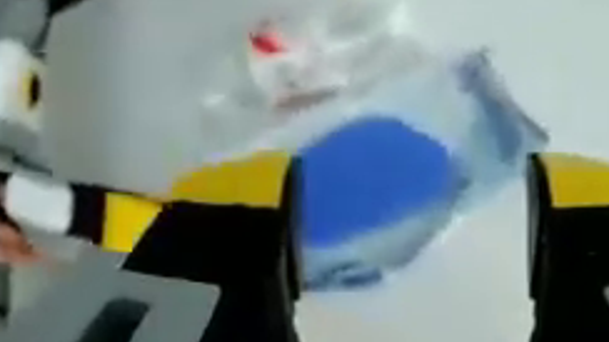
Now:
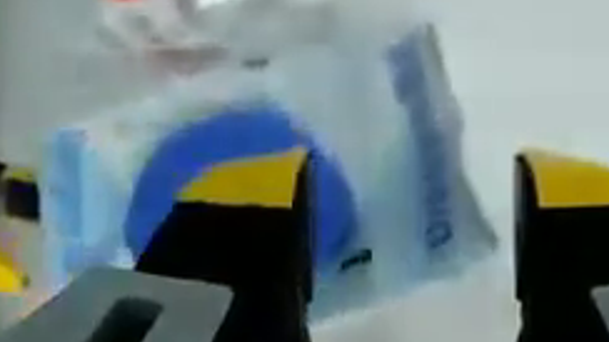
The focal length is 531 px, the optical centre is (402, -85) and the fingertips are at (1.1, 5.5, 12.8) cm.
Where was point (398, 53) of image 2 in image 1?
[462, 67]
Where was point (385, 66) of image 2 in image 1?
[455, 76]
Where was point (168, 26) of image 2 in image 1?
[303, 73]
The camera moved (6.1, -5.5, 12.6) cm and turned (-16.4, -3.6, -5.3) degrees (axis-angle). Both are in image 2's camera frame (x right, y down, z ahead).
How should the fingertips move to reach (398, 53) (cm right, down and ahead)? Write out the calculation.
In image 1: (462, 67)
Lens distortion: small
Without the rotation = (462, 67) rotated by (16.4, 3.6, 5.3) degrees = (486, -82)
Shift in y = -82 - 53 = -135 px
Pixels from centre = -82 - (-85) = 3 px
Depth = (focal length * move down - pixels from centre * move ahead) / shift = (531 * (-5.5) - 3 * 12.6) / (-135) = (-2920.5 - 37.8) / (-135) = -2958.3 / (-135) = 21.9 cm
Right of the camera: about -0.2 cm
Down from the camera: about 5.9 cm
From the fingertips = (right, down, depth) - fingertips = (-0.2, 5.9, 21.9) - (1.1, 5.5, 12.8) = (-1.3, 0.4, 9.1) cm
If I closed now, would that point be between the fingertips? no
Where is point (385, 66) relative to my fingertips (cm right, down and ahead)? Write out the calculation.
In image 1: (455, 76)
Lens distortion: small
Without the rotation = (455, 76) rotated by (16.4, 3.6, 5.3) degrees = (478, -74)
Shift in y = -74 - 66 = -140 px
Pixels from centre = -74 - (-85) = 11 px
Depth = (focal length * move down - pixels from centre * move ahead) / shift = (531 * (-5.5) - 11 * 12.6) / (-140) = (-2920.5 - 138.6) / (-140) = -3059.1 / (-140) = 21.9 cm
Right of the camera: about -0.7 cm
Down from the camera: about 6.4 cm
From the fingertips = (right, down, depth) - fingertips = (-0.7, 6.4, 21.9) - (1.1, 5.5, 12.8) = (-1.8, 0.9, 9.1) cm
If I closed now, would that point be between the fingertips? no
